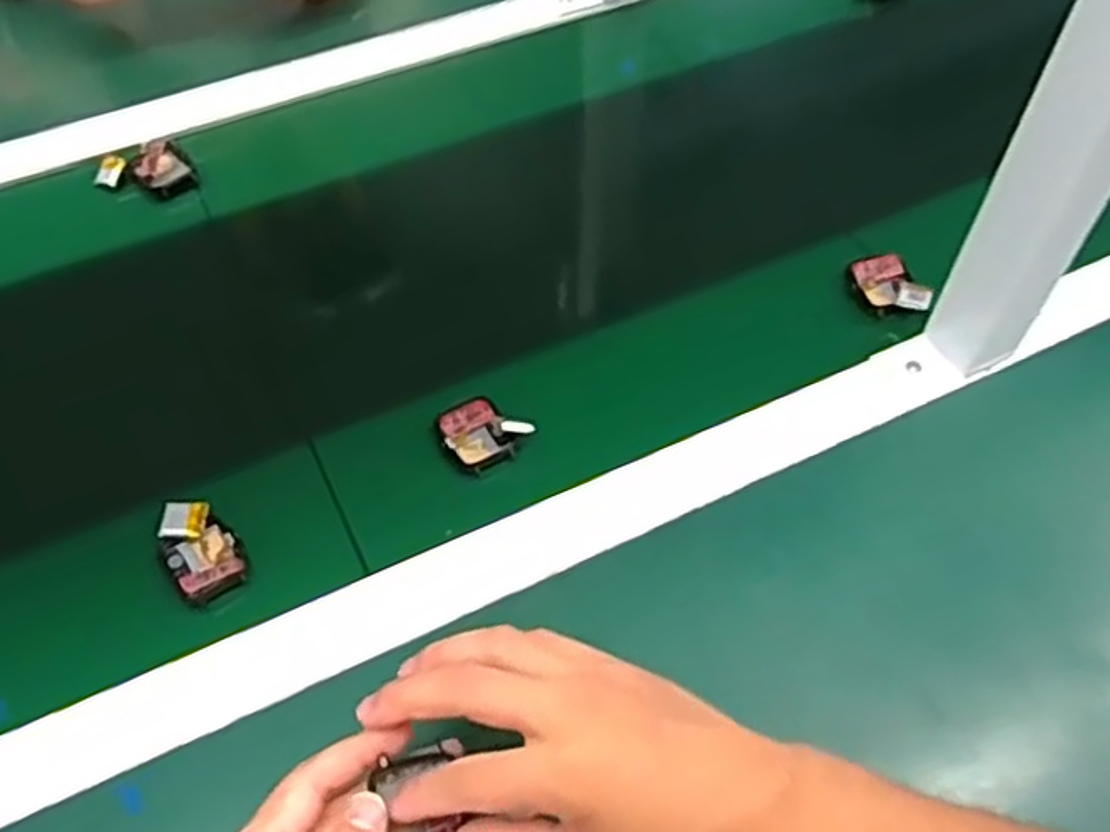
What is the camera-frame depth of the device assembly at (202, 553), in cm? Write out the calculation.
Edge pixels: (166, 502), (220, 595)
Real span across the line of sight ≈ 5.6 cm
Span in the image = √((220 - 166)² + (595 - 502)²) = 108 px
Focal length ≈ 990 px
Distance = focal length · real span / span in the image = 990 · 5.6 / 108 = 51.3 cm
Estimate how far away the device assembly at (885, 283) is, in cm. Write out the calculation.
Edge pixels: (852, 289), (931, 289)
Real span across the line of sight ≈ 5.0 cm
Span in the image = 931 - 852 = 79 px
Distance = focal length · real span / span in the image = 990 · 5.0 / 79 = 62.7 cm
